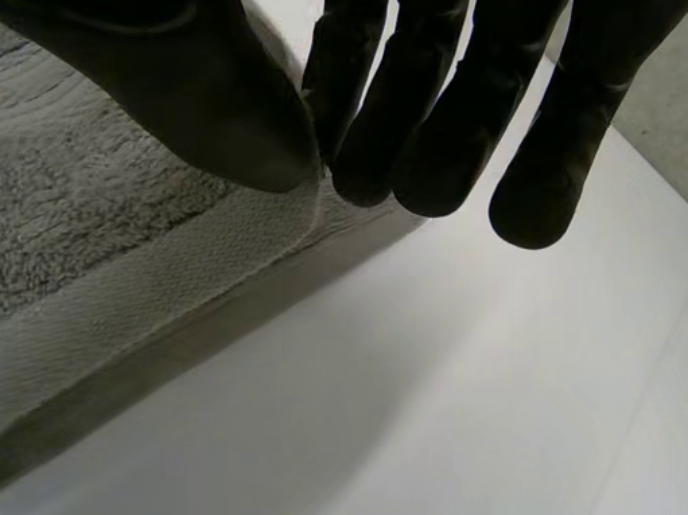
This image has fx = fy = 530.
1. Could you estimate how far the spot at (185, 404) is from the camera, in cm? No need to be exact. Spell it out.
Twenty-one centimetres.
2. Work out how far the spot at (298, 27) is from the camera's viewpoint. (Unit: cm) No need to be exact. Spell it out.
Forty centimetres.
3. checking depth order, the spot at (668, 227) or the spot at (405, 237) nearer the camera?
The spot at (405, 237).
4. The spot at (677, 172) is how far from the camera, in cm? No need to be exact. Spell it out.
Fifty-seven centimetres.
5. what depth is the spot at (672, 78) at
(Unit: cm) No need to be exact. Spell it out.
Fifty-four centimetres.
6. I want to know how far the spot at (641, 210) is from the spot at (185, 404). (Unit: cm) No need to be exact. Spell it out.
Forty-five centimetres.
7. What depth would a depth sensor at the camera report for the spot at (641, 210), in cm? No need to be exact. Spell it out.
Forty-eight centimetres.
